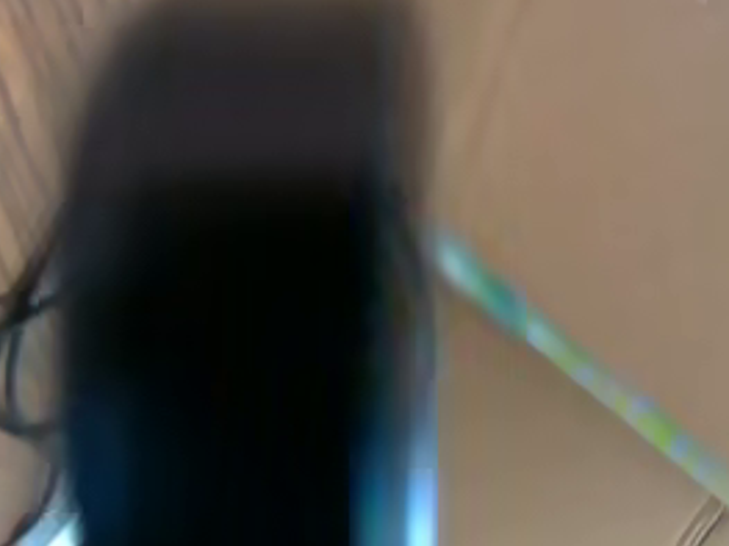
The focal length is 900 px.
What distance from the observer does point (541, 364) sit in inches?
41.55

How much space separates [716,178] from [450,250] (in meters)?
0.411

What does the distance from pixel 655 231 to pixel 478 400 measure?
0.339m

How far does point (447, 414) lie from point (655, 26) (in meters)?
0.528

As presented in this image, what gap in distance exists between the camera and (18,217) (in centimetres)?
32.2

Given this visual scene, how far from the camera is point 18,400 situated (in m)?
0.415

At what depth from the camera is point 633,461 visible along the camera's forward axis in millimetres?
1015

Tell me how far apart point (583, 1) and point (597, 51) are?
0.042m

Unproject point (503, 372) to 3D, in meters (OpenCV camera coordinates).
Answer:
(0.161, 0.117, 1.048)

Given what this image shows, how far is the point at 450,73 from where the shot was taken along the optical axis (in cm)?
64.7

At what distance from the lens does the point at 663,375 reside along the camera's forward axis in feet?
3.029

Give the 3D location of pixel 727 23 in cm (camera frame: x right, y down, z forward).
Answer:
(22.8, -15.6, 58.1)

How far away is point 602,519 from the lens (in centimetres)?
98.5

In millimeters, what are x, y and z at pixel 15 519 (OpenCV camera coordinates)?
(-203, 143, 510)

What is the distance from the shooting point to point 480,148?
2.843ft

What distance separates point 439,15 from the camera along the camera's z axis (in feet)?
1.798
